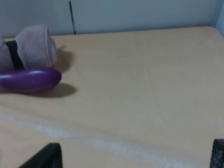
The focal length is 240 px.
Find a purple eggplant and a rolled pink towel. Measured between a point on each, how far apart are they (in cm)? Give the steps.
Purple eggplant: at (30, 79), depth: about 48.1 cm
Rolled pink towel: at (36, 46), depth: about 51.9 cm
Difference across the image: about 7.4 cm
Depth difference = 51.9 - 48.1 = 3.8 cm
Total distance = sqrt(difference across the image^2 + depth difference^2) = sqrt(7.4^2 + 3.8^2) = 8.3 cm
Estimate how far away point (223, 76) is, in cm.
55.7
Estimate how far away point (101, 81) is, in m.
0.55
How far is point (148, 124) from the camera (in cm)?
46.5
